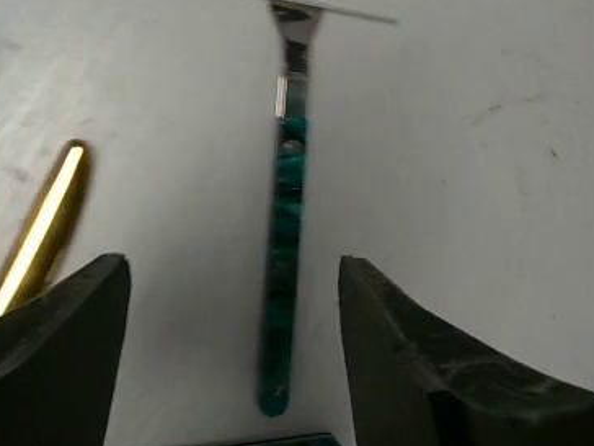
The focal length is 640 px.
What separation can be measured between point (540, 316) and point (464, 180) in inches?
2.74

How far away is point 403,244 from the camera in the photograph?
26.8 centimetres

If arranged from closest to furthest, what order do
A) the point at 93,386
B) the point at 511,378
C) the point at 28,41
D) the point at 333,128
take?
1. the point at 511,378
2. the point at 93,386
3. the point at 28,41
4. the point at 333,128

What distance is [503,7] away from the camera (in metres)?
0.275

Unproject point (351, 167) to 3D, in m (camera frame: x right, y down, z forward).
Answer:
(0.022, -0.023, 0.260)

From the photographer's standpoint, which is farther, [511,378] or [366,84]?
[366,84]

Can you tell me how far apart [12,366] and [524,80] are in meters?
0.252

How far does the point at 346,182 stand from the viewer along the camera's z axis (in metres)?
0.260

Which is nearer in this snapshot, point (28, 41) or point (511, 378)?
point (511, 378)

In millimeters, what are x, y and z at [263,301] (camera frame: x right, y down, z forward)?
(-13, 30, 251)

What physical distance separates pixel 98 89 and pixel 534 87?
183mm

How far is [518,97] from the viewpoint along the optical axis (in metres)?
0.279

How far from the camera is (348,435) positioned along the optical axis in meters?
0.266

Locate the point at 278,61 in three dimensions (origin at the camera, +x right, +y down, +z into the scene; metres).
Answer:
(-0.008, -0.064, 0.250)

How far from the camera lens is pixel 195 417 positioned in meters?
0.248

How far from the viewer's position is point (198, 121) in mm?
243

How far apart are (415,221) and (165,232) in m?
0.102

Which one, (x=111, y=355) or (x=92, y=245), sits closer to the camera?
(x=111, y=355)

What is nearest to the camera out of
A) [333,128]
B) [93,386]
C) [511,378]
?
[511,378]

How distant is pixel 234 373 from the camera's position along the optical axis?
0.251 meters

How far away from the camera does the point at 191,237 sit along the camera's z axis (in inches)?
9.62

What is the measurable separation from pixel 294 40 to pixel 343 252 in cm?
8.7

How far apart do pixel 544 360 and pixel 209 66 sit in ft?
0.626
